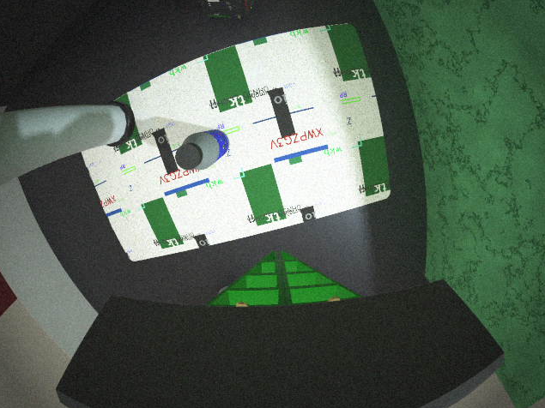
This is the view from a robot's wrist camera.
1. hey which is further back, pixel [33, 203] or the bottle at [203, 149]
pixel [33, 203]
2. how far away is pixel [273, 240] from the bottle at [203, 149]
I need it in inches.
about 9.9 inches
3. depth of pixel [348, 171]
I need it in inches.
about 15.6 inches
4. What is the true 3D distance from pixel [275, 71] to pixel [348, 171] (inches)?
about 8.7 inches
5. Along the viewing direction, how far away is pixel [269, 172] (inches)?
about 15.5 inches
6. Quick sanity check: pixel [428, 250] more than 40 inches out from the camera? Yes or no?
no
